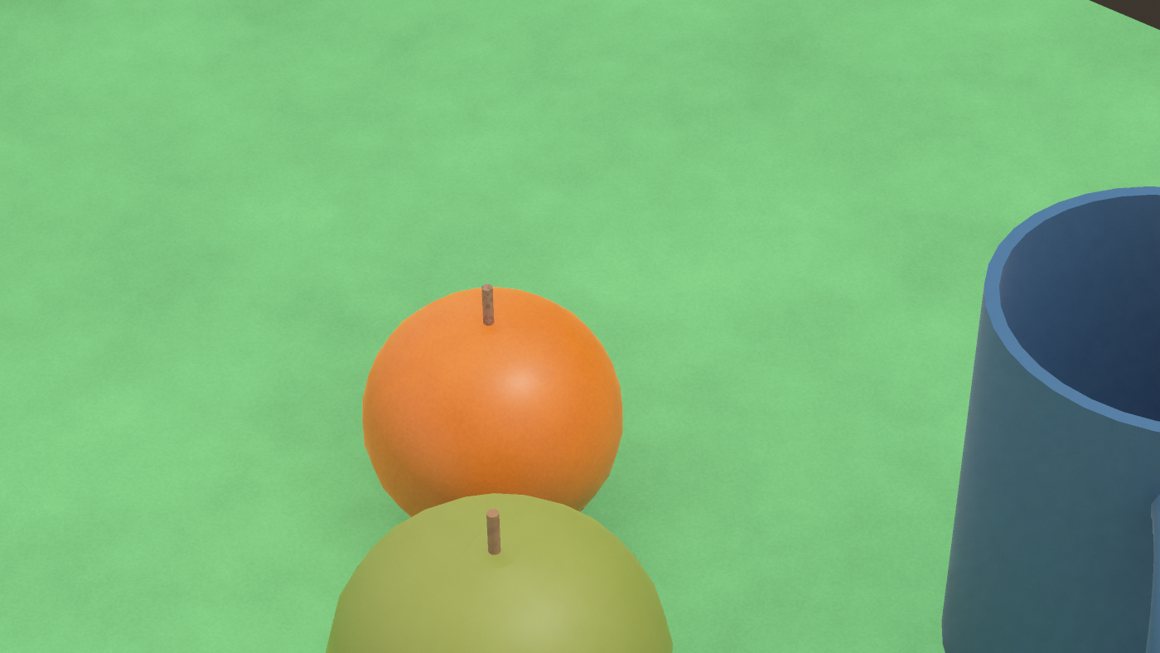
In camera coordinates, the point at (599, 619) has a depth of 18.0 inches.
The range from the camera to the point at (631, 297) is 24.8 inches.
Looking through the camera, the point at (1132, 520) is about 17.9 inches away.
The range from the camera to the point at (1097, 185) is 26.3 inches.
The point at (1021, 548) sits 18.8 inches from the camera.
